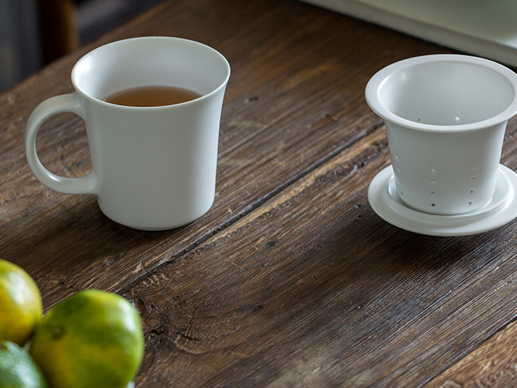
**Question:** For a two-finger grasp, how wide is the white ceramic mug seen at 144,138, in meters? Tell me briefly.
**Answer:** Something like 0.096 metres.

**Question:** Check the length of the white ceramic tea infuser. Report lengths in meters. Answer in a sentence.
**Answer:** It comes to about 0.092 metres.

